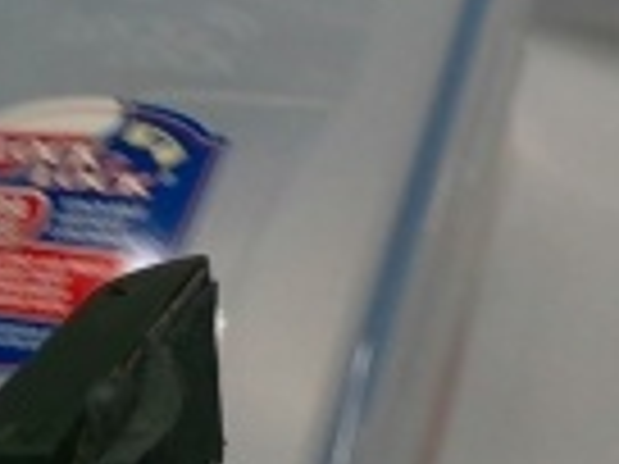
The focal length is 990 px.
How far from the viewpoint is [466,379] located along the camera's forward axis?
0.701 feet

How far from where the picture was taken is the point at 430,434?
20.8 centimetres

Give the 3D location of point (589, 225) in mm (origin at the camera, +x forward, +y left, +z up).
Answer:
(228, -66, 2)

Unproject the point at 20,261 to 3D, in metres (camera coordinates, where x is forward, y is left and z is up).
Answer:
(0.169, 0.046, -0.005)

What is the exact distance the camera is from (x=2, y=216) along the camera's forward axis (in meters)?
0.17

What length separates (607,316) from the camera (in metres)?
0.21

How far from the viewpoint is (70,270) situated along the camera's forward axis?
0.548 feet

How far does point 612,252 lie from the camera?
0.728 feet

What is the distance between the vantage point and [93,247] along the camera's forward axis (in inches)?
6.64

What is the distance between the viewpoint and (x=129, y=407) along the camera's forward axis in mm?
81

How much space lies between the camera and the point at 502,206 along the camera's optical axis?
0.24m
